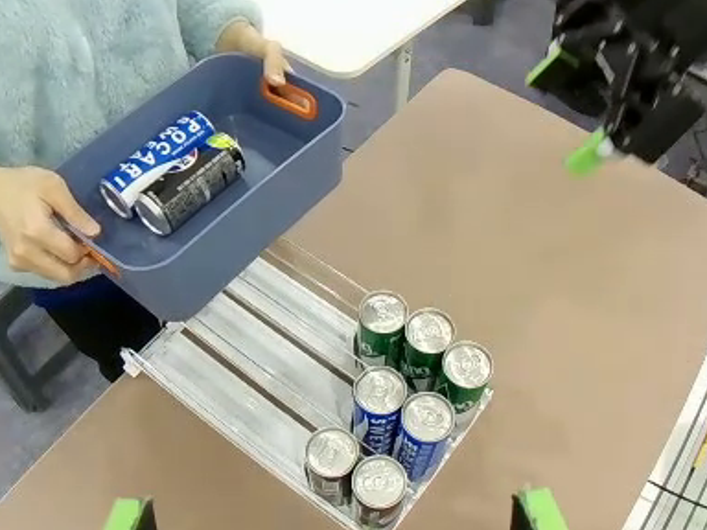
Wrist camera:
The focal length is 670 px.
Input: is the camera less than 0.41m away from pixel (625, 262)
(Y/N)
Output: N.
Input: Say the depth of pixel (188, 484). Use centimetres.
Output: Around 71.0cm.
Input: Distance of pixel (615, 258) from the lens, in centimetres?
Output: Around 90.4cm.
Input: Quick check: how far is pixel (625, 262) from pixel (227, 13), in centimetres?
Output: Around 64.1cm.
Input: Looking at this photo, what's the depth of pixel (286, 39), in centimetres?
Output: Around 119.4cm.
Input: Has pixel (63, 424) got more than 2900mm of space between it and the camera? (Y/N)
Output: N.
